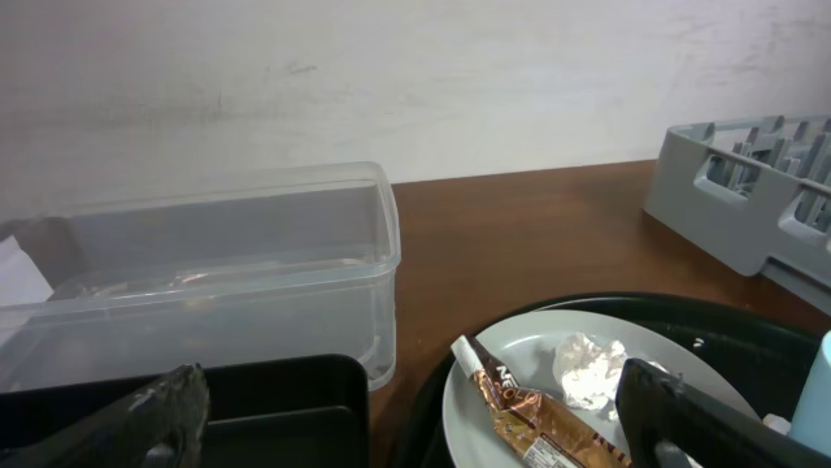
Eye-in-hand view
Lateral offset direction of the plate at <521, 339> relative to the TCP: left or right? Right
If the end effector travels 50 cm straight along where it's pointed, does it stop short of the plate at <521, 339>? No
